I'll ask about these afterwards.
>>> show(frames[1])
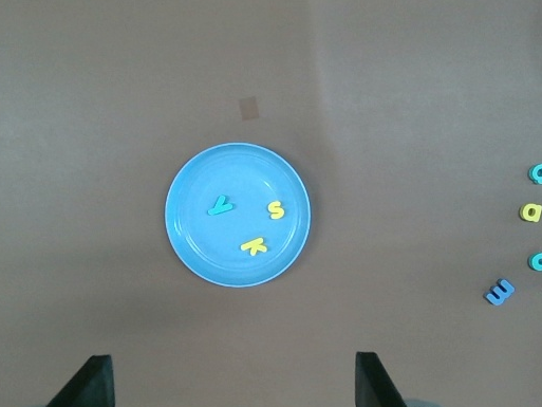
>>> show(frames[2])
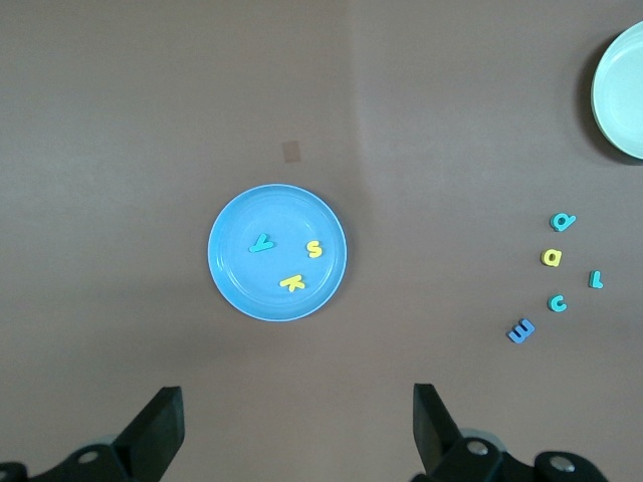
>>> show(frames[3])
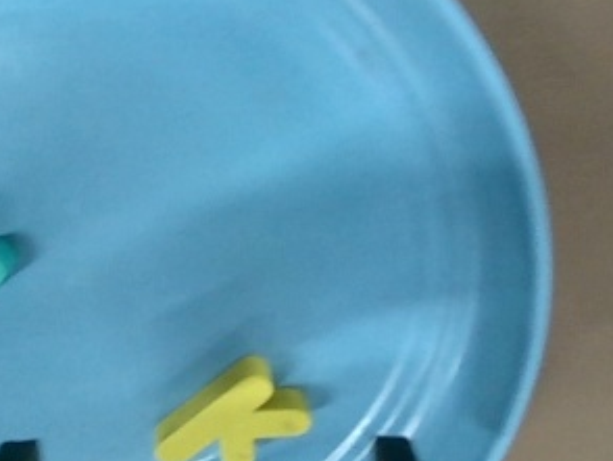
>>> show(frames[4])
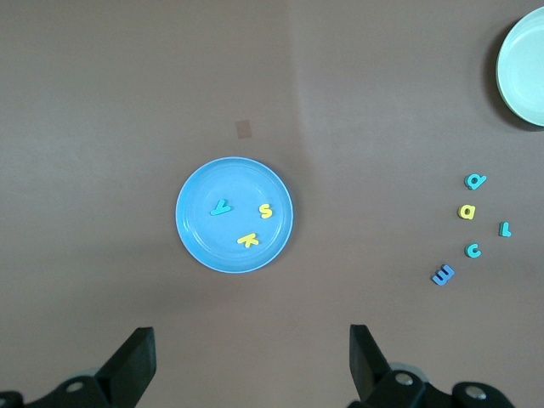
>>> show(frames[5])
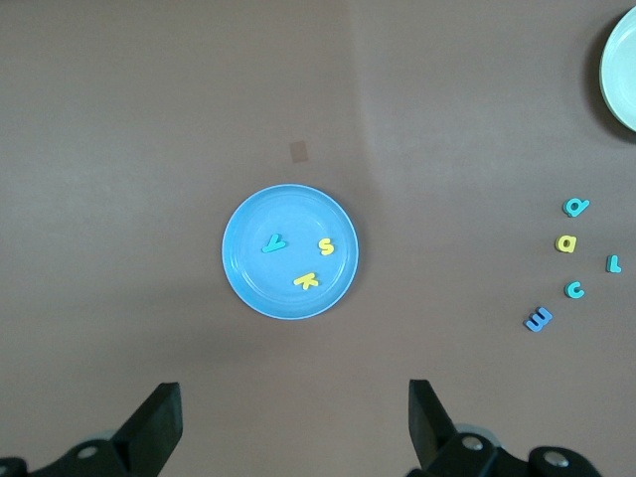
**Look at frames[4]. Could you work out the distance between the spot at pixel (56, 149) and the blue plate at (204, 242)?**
30.1 centimetres

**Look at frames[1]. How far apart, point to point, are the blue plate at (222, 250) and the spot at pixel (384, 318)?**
25.3 centimetres

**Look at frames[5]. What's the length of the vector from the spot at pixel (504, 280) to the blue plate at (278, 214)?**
35.4 centimetres

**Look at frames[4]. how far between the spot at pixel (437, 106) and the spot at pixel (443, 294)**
33.6 centimetres

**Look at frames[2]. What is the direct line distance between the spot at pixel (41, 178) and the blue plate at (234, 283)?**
32.0 centimetres

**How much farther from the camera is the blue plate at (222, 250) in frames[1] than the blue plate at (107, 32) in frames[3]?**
42.7 centimetres

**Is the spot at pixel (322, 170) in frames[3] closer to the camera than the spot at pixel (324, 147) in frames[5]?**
Yes

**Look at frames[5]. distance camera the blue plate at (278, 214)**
57.1 centimetres

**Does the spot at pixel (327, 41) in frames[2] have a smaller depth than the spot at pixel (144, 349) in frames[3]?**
No

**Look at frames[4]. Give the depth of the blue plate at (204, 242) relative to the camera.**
57.6 centimetres

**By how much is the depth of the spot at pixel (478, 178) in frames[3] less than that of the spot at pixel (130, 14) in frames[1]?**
39.2 centimetres

